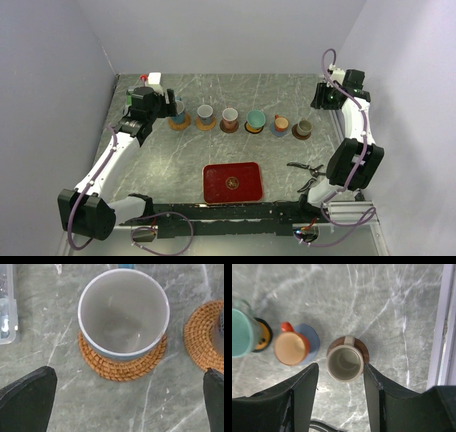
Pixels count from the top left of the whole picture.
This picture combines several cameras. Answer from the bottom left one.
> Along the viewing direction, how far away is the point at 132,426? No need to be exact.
The point at 132,426 sits about 0.36 m away.
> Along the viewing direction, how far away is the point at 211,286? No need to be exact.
The point at 211,286 sits about 0.39 m away.
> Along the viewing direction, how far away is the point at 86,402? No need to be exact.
The point at 86,402 sits about 0.36 m away.
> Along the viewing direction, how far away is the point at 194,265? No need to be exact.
The point at 194,265 sits about 0.40 m away.
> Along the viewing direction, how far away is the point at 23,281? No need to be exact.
The point at 23,281 sits about 0.39 m away.
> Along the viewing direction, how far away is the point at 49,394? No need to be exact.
The point at 49,394 sits about 0.14 m away.
